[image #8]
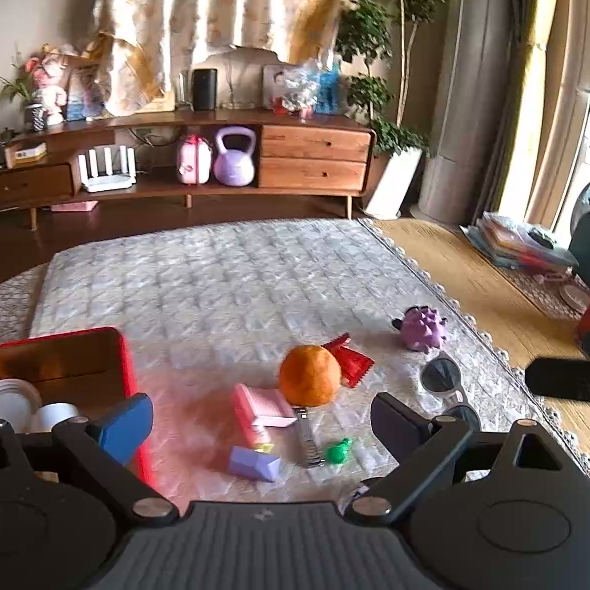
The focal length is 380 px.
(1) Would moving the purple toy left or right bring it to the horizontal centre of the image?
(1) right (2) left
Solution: 2
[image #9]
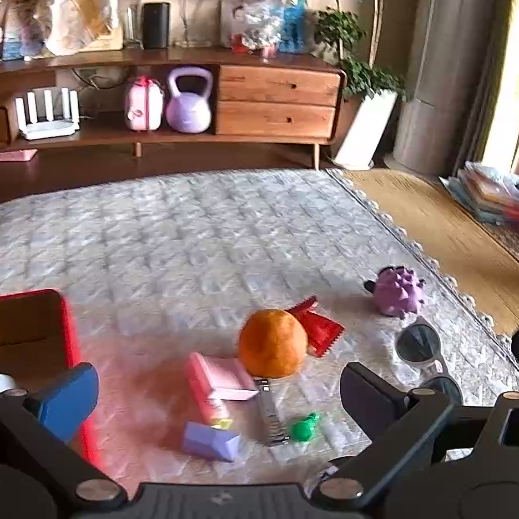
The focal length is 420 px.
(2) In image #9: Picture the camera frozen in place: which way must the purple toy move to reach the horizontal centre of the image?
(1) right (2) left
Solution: 2
